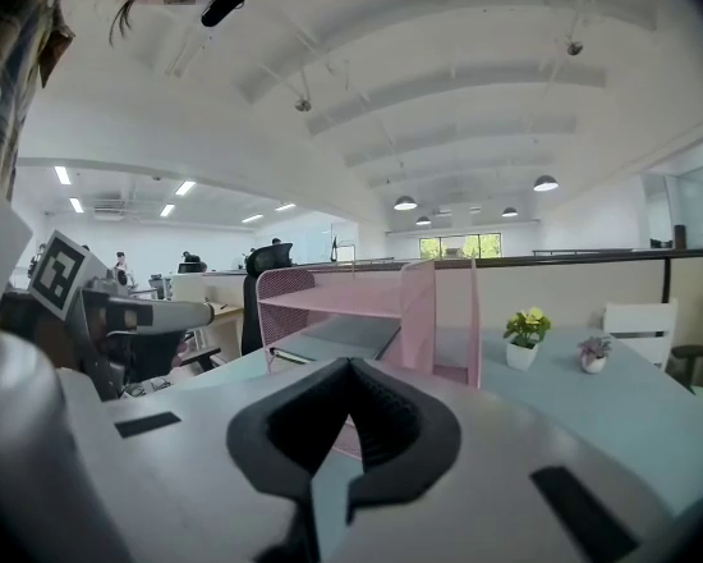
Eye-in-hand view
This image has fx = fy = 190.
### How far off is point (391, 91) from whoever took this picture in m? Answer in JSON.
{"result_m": 2.15}

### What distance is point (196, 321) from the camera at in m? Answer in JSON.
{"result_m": 0.16}

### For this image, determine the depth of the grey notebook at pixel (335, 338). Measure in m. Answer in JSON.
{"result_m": 0.31}

